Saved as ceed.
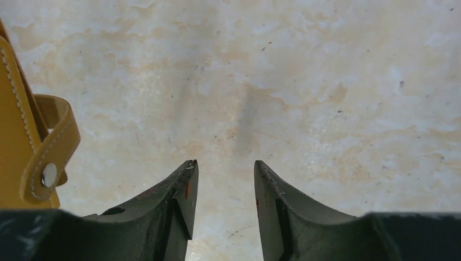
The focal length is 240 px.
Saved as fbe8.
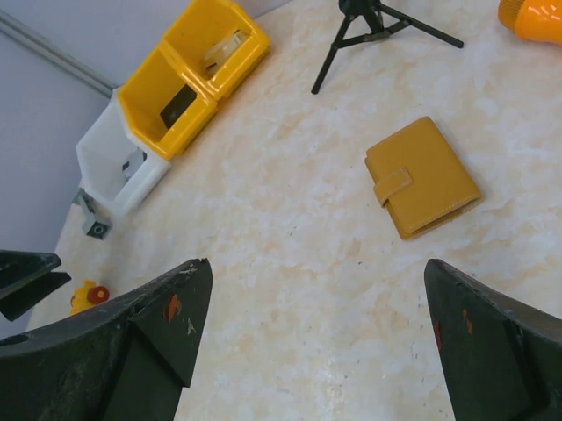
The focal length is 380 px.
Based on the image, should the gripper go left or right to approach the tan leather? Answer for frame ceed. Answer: left
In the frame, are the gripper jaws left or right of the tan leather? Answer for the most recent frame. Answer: left
